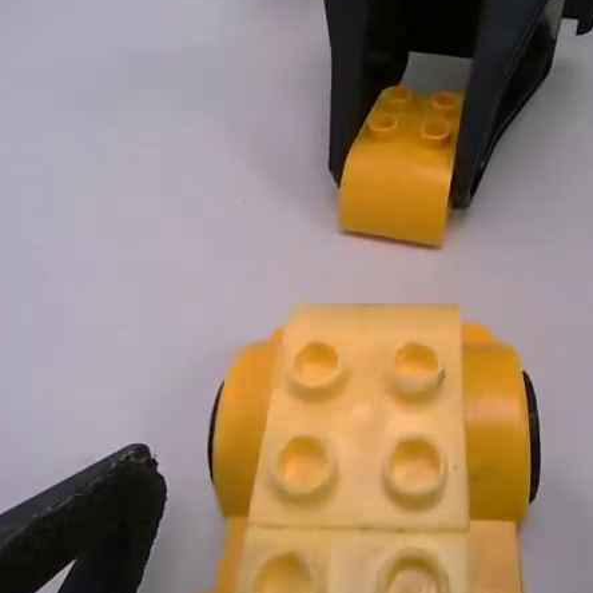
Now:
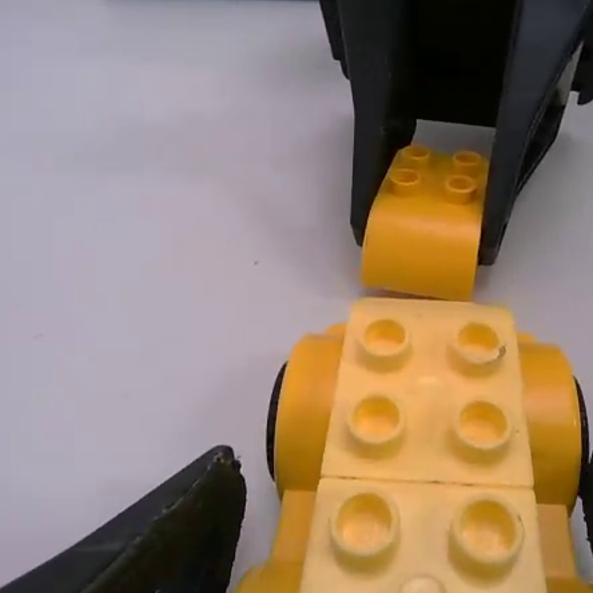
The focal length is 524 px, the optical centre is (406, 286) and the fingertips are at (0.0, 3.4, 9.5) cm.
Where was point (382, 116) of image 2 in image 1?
[359, 59]
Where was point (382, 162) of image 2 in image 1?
[361, 106]
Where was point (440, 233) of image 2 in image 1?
[412, 181]
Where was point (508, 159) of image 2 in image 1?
[480, 108]
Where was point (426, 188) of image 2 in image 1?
[403, 134]
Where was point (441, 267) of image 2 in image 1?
[413, 214]
